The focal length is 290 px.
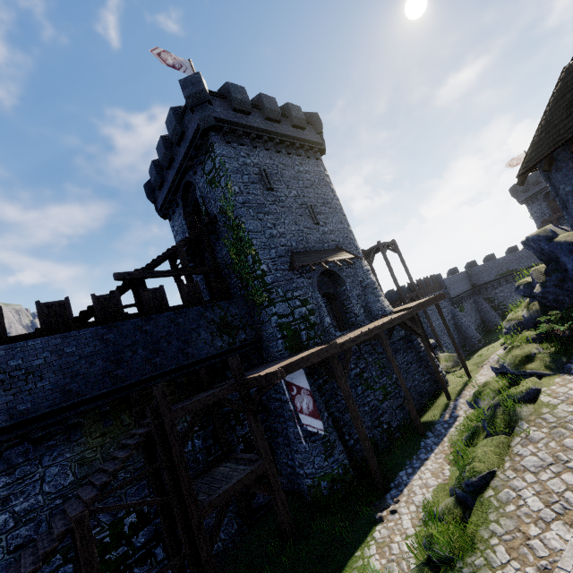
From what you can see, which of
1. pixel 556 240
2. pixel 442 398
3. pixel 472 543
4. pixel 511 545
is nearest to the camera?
pixel 511 545

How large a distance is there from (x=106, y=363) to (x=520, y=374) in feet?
54.1

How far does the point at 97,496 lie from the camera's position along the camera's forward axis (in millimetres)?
7730

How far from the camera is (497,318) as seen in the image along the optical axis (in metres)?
38.6

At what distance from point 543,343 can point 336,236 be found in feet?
41.6

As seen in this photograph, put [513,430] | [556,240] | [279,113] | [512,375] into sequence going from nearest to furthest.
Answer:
[513,430] → [512,375] → [556,240] → [279,113]

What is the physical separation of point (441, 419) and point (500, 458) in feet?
25.8

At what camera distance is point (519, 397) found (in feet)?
31.9

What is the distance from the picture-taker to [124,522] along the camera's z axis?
1035 cm

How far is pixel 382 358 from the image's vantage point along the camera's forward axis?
18094 mm

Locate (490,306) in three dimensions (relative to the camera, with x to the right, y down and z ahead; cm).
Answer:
(2824, 279, 3972)

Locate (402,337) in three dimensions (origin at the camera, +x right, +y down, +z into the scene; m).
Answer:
(8.07, 3.58, 19.94)

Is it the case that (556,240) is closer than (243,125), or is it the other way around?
(556,240)

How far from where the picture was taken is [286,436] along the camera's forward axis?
46.4 feet

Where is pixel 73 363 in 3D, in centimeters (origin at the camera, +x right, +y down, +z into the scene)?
(-790, 285, 1065)

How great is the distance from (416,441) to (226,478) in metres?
9.24

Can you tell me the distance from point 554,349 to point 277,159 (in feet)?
58.7

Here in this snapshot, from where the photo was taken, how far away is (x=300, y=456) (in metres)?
12.6

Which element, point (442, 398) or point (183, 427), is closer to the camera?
point (183, 427)

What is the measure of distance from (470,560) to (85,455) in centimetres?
1195

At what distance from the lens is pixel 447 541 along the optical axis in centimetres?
662

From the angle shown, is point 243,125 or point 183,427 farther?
point 243,125

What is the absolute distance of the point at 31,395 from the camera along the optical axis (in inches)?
379
